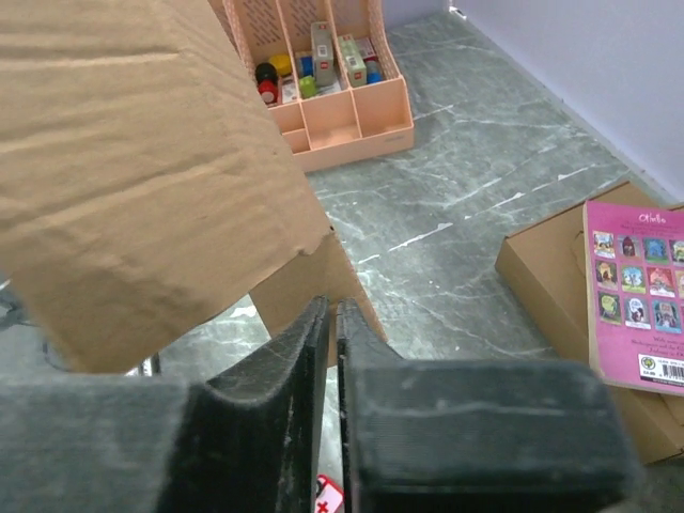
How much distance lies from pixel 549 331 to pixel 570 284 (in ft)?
0.20

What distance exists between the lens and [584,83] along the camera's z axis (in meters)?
0.65

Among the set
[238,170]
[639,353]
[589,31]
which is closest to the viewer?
[238,170]

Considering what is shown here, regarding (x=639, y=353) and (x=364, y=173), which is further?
(x=364, y=173)

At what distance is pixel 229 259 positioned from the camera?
13.2cm

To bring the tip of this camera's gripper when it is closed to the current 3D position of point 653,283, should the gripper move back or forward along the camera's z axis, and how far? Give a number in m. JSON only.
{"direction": "forward", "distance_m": 0.250}

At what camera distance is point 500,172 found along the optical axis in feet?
2.07

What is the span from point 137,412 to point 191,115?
0.379 feet

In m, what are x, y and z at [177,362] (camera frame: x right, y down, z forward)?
(-0.218, 0.139, 0.531)

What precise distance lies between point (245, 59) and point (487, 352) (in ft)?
2.01

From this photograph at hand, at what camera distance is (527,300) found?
49.6 cm

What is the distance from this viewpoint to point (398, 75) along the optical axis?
25.76 inches

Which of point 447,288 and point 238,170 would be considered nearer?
point 238,170

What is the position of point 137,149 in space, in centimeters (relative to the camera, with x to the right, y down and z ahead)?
(-5.8, -2.9, 11.5)

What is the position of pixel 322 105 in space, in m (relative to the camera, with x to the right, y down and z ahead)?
(-0.043, -0.230, 0.652)

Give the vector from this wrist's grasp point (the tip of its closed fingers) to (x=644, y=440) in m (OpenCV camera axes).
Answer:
(0.278, 0.158, 0.238)

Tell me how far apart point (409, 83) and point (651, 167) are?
0.41 meters

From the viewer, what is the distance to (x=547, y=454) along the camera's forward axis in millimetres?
29

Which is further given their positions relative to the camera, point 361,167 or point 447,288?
point 361,167

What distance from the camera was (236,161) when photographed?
5.52 inches

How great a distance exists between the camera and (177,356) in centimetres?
53.6

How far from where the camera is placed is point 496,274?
539 mm

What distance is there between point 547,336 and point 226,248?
44.8 centimetres

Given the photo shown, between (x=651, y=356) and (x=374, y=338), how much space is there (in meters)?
0.37

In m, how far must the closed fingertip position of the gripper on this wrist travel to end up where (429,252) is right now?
0.43

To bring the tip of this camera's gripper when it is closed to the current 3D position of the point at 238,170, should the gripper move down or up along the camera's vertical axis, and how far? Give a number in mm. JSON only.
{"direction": "up", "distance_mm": 44}

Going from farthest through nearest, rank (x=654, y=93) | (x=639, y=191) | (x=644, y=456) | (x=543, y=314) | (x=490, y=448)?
(x=654, y=93), (x=639, y=191), (x=543, y=314), (x=644, y=456), (x=490, y=448)
